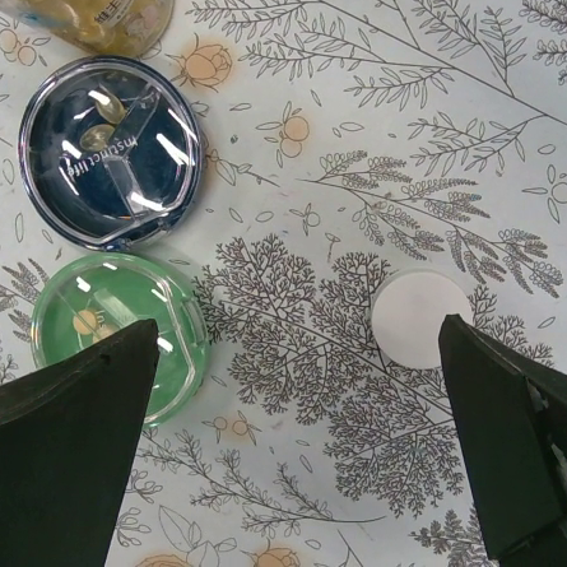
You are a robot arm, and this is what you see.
| the green dish @ (103, 292) side relative to gripper (left/right) | left |
| the green dish @ (103, 292) depth estimate | 21cm |
| TCP lateral offset to the white cap @ (412, 305) | right: 4cm |
| the bottle @ (106, 3) lateral side relative to the gripper | left |
| camera depth of the white cap @ (412, 305) | 19cm |
| remaining fingertip advance to the bottle @ (106, 3) | 9cm |
